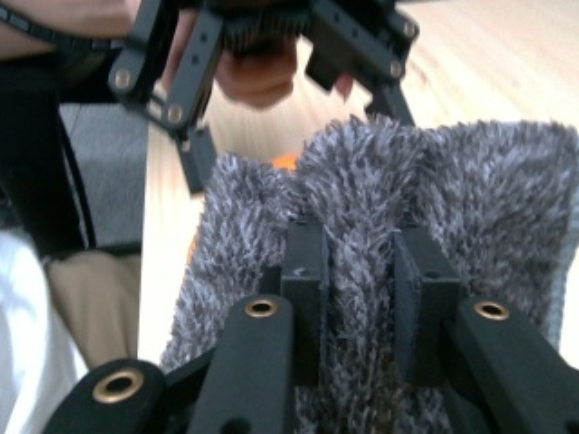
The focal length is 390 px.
depth of the cloth at (474, 190) relative to the spot at pixel (274, 337), how much more
Give it in millimeters. Format: JSON

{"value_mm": 24}

Along the viewing direction, how far away is the spot at pixel (169, 31) in millimeters? Format: JSON

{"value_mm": 163}

From the camera, how far is the spot at pixel (56, 391) in millimeters? Format: JSON

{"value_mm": 258}

